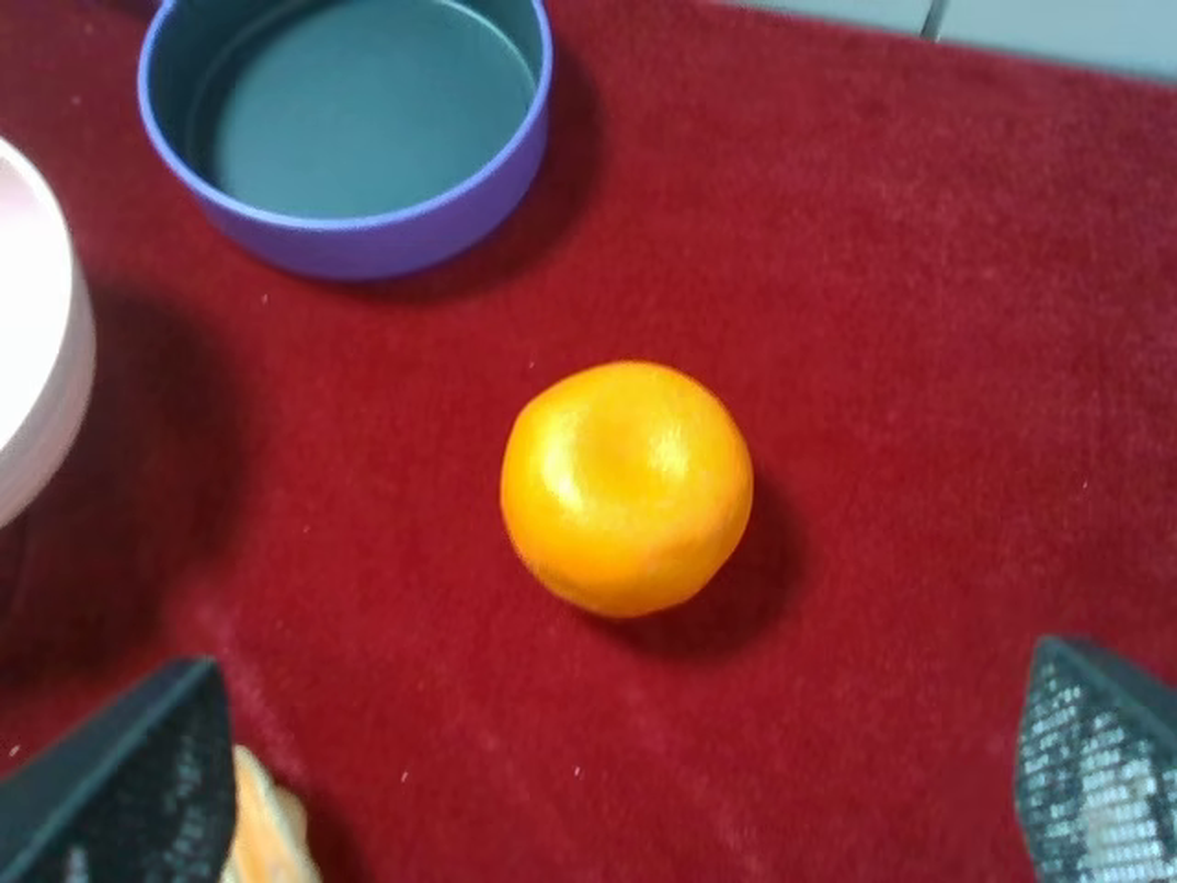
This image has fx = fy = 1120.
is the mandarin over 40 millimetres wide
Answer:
yes
